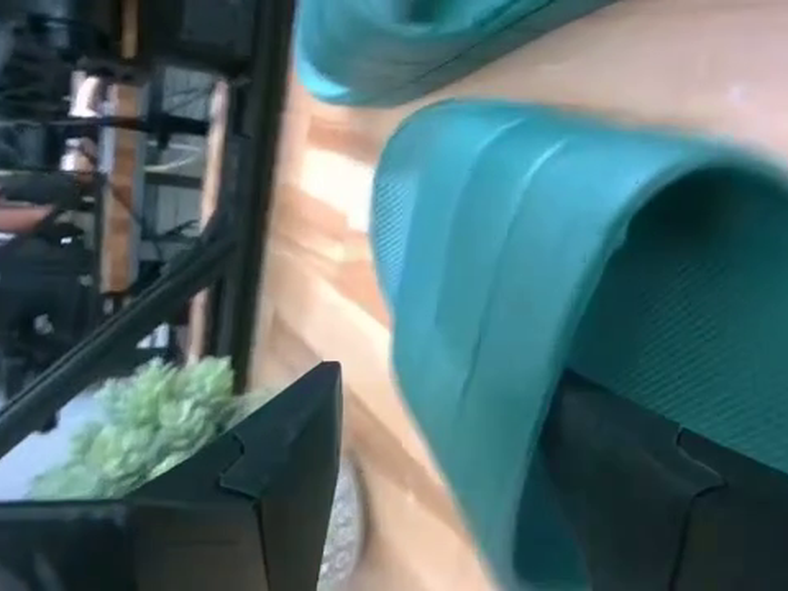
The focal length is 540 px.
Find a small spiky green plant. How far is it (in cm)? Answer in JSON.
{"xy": [174, 404], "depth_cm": 21.3}
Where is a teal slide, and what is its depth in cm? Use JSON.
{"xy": [619, 232], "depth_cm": 8.5}
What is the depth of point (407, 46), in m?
0.177
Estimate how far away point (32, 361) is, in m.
1.342
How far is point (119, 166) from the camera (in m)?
1.212
